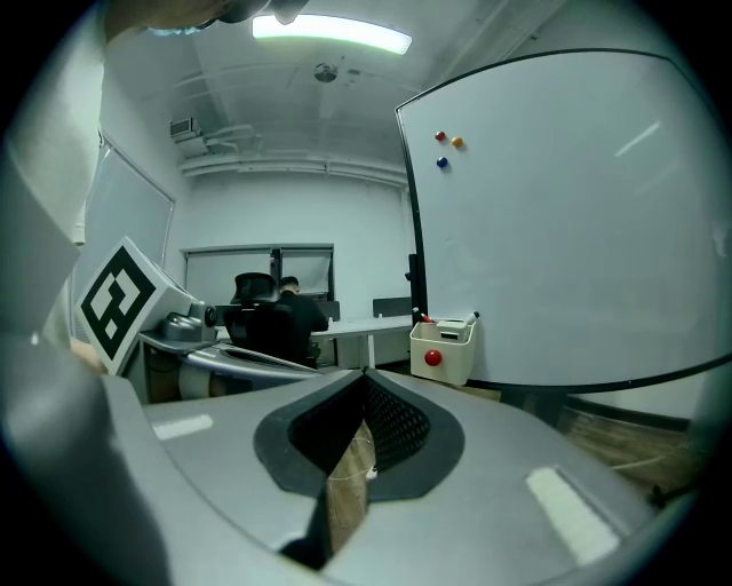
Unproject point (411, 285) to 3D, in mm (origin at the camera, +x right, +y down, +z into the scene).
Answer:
(113, -4, 438)

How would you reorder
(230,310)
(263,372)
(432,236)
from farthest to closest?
(230,310) > (432,236) > (263,372)

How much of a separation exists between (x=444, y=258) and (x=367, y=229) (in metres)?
2.163

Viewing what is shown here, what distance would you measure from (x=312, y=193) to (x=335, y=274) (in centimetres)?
117.1

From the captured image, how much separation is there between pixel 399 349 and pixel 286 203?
2.578m

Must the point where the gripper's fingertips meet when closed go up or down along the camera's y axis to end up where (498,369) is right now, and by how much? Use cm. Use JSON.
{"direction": "down", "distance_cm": 11.9}

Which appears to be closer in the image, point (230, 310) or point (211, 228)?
point (230, 310)

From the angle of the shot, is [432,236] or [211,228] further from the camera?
[211,228]

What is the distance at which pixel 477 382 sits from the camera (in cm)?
31.9

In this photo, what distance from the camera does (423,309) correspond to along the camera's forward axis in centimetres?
42.0

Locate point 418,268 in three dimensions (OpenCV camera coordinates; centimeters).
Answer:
(13.0, -4.8, 43.2)

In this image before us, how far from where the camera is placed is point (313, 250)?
233.5cm

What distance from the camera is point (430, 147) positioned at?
393 millimetres

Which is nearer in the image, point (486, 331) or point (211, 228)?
point (486, 331)

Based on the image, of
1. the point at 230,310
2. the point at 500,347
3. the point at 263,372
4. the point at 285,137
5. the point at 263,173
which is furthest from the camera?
the point at 263,173

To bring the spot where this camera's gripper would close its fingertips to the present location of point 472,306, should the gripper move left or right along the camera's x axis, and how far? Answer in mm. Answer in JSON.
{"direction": "right", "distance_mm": 235}

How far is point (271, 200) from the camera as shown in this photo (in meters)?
2.028

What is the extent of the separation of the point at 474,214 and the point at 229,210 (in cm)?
276.0

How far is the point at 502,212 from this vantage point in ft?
0.955

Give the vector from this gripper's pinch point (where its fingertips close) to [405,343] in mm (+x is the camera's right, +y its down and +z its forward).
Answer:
(555, 772, 2295)

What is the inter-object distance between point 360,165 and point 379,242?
1084mm

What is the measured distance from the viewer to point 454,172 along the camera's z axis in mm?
357

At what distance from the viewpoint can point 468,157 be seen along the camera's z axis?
1.079ft

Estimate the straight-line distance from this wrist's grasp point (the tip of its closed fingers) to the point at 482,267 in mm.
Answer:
346

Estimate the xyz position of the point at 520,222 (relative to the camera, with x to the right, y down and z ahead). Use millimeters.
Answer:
(308, -129, 267)

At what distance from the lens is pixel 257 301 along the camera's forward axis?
2.962 ft

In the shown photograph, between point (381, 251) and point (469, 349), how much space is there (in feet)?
7.477
